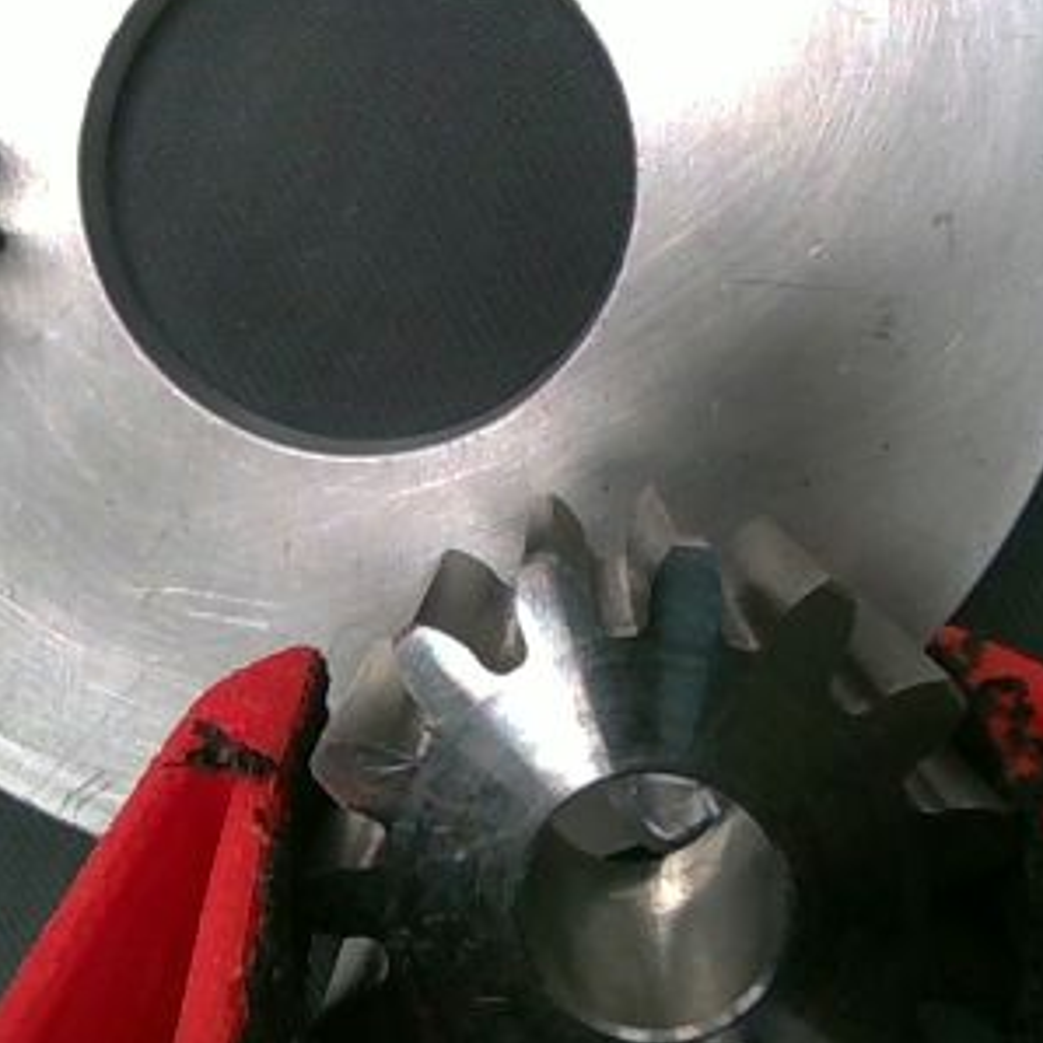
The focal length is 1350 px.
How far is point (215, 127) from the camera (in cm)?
12.9
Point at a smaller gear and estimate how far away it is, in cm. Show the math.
Position in the image: (663, 810)
Opposite edges: (330, 841), (1006, 841)
Apparent size = 1006 - 330 = 676 px
Real size ≈ 4.0 cm
Distance from the camera = focal length · real size / apparent size = 1350 · 4.0 / 676 = 8.0 cm
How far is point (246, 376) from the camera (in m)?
0.132
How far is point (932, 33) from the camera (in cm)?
12.0
